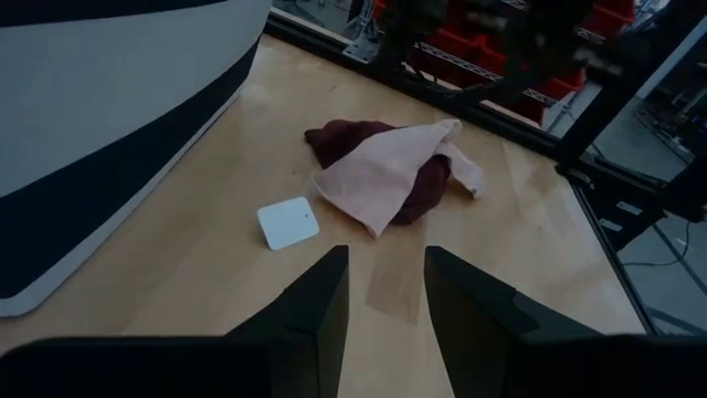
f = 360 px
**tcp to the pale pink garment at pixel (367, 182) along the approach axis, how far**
Around 217 millimeters to go.

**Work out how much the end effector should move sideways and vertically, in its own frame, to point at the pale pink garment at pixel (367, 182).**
You'd move 1 millimeter to the left and 40 millimeters down.

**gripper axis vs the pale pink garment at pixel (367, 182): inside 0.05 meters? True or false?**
true

